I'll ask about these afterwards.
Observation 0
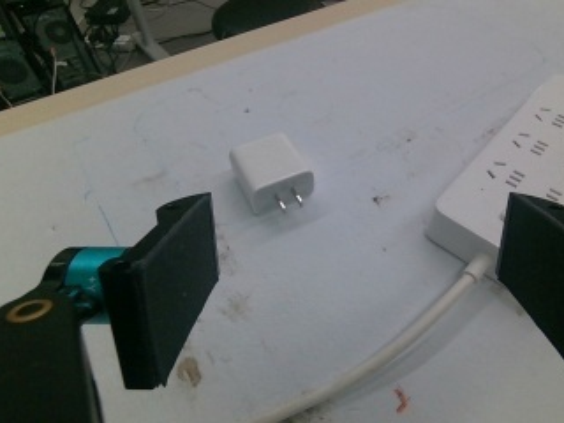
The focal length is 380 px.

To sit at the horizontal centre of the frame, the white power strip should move left.
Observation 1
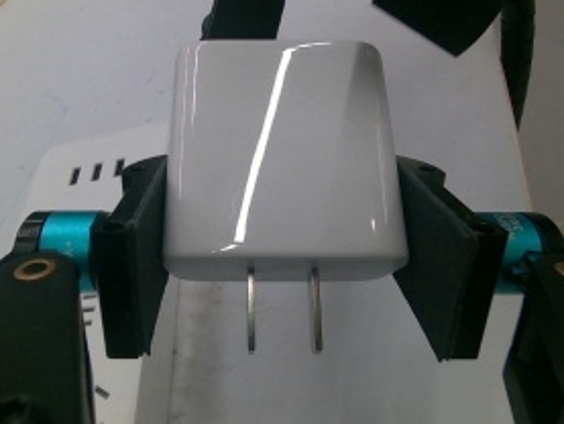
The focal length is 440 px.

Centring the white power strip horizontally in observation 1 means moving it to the right.
